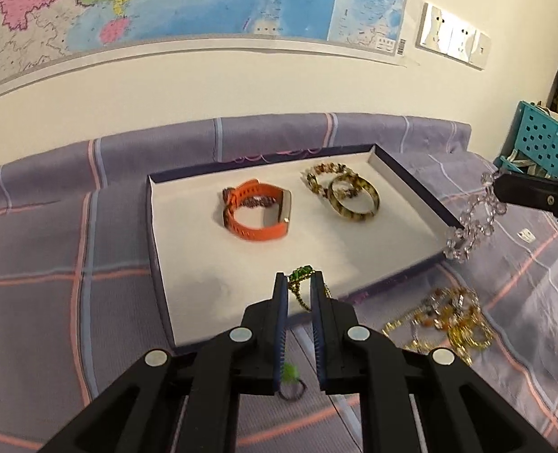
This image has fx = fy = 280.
Q1. Checking: how far is the spot at x=235, y=252 from the spot at x=197, y=26 (meters)?
A1. ~0.260 m

Q2. Say which is nearer to the lens: the spot at x=501, y=131 or the spot at x=235, y=252.
A2. the spot at x=235, y=252

Q3. Tell me how far into the scene the spot at x=398, y=363 sits, measured from the camera. Use meters.
A3. ~0.064 m

Q4. distance camera the spot at x=197, y=26
Use meters.
A4. ~0.249 m

Q5. Which is nearer to the camera, would you say: the spot at x=93, y=104 or the spot at x=253, y=364?
A5. the spot at x=253, y=364

Q6. How much distance lies between the spot at x=501, y=237 and the spot at x=398, y=363, point to point (meters)?
A6. ~0.356 m

Q7. How much is the distance from the spot at x=93, y=104 to the spot at x=253, y=364 (meters)?
A7. ~0.347 m

Q8. the spot at x=501, y=237 further than 0.7 m from cam
Answer yes or no.
A8. no

